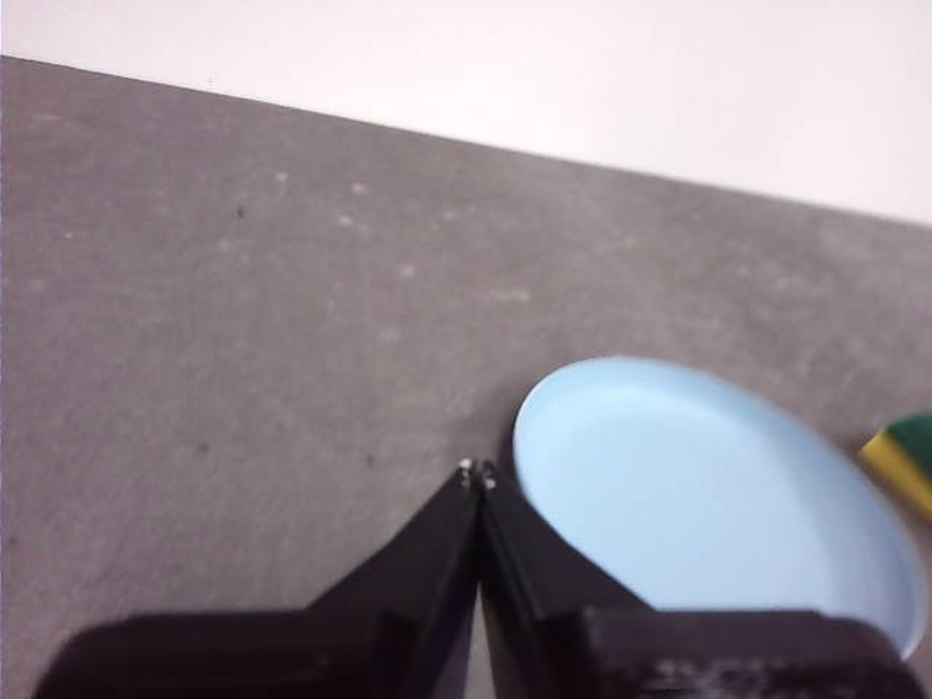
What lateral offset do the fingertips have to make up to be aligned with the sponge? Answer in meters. 0.255 metres to the right.
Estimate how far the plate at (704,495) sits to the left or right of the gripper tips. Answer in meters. 0.119 metres to the right.
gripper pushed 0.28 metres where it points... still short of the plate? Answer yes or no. No.
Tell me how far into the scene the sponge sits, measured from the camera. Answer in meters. About 0.404 metres.
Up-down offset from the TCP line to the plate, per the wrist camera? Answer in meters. 0.121 metres down.
